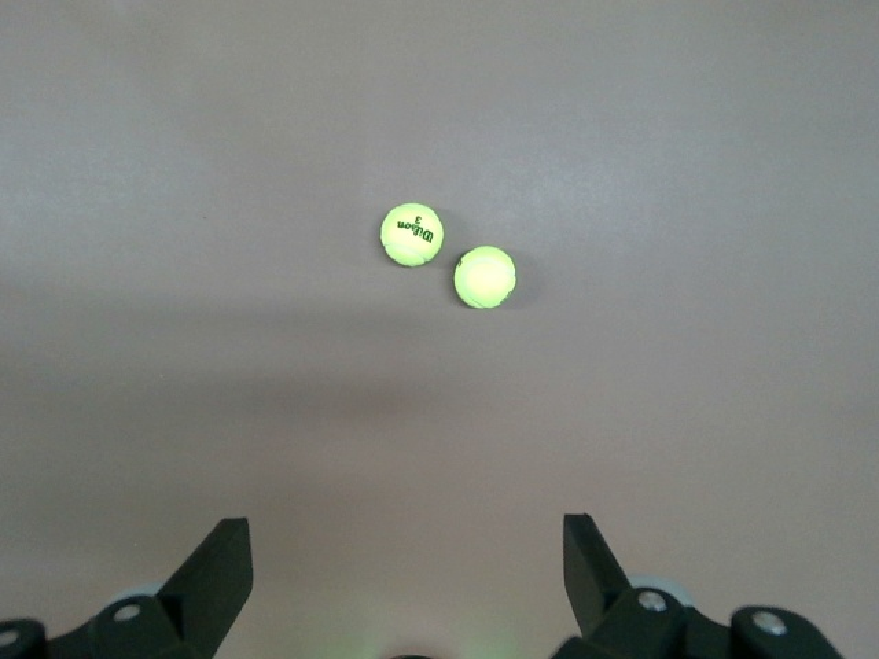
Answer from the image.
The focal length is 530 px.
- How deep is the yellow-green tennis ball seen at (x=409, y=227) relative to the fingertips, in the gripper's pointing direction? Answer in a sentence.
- The forward offset of the yellow-green tennis ball seen at (x=409, y=227) from the gripper's fingertips along the gripper's axis is 16.2in.
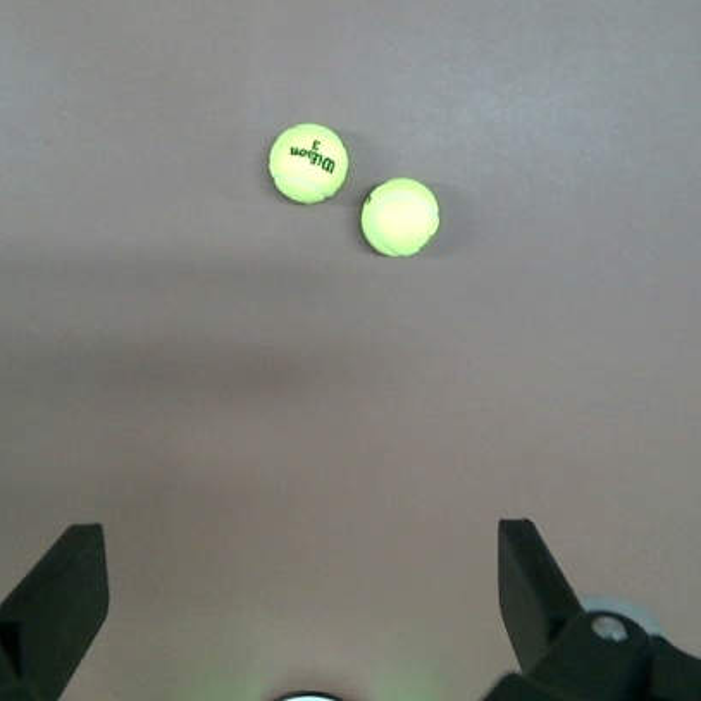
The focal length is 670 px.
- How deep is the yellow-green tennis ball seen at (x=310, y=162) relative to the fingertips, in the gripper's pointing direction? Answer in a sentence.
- The forward offset of the yellow-green tennis ball seen at (x=310, y=162) from the gripper's fingertips along the gripper's axis is 16.2in.
